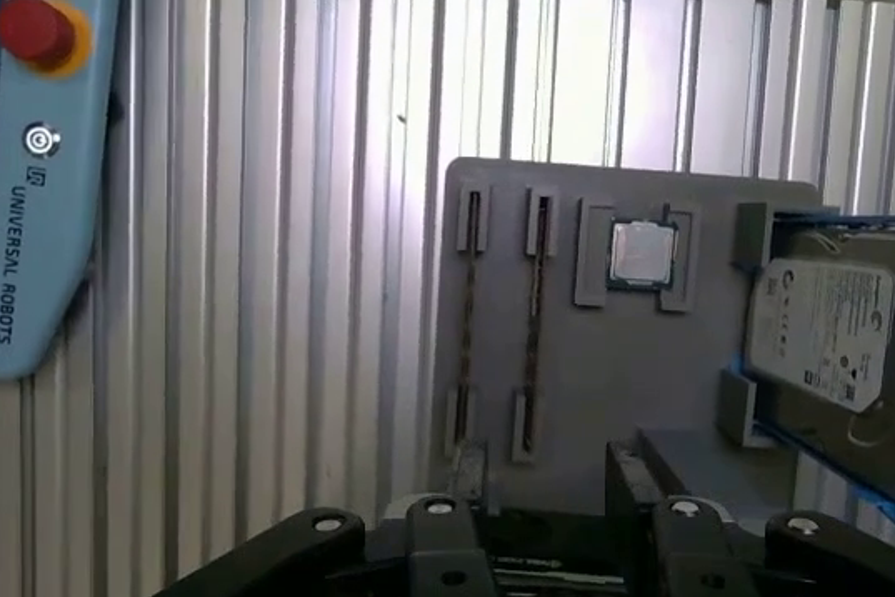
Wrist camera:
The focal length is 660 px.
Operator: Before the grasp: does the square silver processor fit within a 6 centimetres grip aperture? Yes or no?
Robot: Yes
